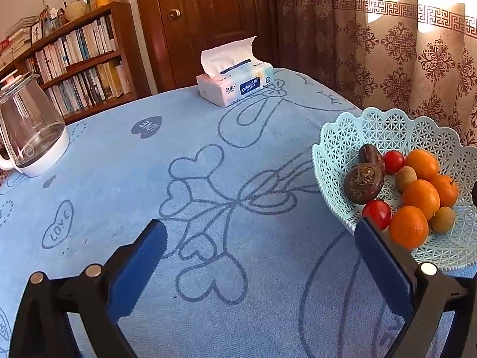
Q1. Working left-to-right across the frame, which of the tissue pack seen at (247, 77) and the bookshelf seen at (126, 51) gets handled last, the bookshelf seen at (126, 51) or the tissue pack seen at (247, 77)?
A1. the tissue pack

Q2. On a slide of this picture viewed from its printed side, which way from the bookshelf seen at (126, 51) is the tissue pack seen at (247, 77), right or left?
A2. right

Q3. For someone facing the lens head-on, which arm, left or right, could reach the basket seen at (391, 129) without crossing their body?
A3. left

